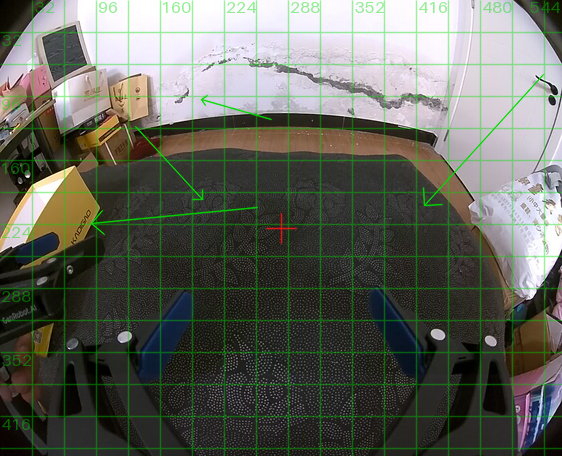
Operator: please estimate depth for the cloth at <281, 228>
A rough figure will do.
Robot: 29 centimetres.
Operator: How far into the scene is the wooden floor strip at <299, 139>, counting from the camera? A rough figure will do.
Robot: 135 centimetres.
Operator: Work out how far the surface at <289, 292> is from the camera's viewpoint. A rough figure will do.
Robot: 23 centimetres.
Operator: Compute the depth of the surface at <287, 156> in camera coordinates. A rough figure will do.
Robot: 40 centimetres.
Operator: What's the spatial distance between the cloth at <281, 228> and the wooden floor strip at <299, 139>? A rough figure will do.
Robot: 122 centimetres.
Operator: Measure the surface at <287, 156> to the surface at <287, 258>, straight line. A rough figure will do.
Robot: 22 centimetres.
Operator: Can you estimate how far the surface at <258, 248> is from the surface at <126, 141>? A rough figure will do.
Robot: 160 centimetres.
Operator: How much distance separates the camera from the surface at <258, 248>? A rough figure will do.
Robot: 27 centimetres.
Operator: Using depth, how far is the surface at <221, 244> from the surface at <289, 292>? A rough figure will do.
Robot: 11 centimetres.
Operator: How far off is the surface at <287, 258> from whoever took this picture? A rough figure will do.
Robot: 26 centimetres.
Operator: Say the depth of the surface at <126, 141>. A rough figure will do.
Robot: 121 centimetres.
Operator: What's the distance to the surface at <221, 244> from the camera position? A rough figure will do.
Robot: 27 centimetres.
